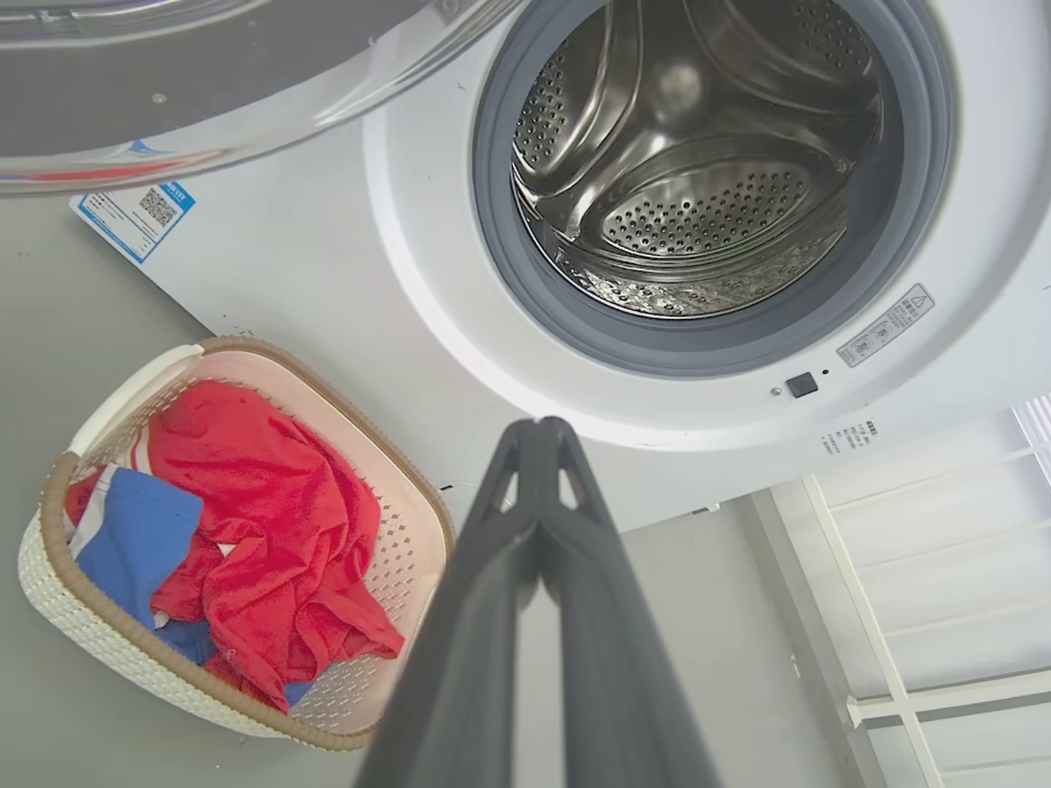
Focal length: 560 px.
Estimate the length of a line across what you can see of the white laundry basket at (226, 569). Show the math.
Actual size ≈ 26.0 cm
Opposite edges: (166, 701), (316, 376)
Apparent size = √((316 - 166)² + (701 - 376)²) = 358 px
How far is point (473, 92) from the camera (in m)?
0.40
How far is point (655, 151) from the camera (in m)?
0.76
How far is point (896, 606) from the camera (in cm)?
182.0
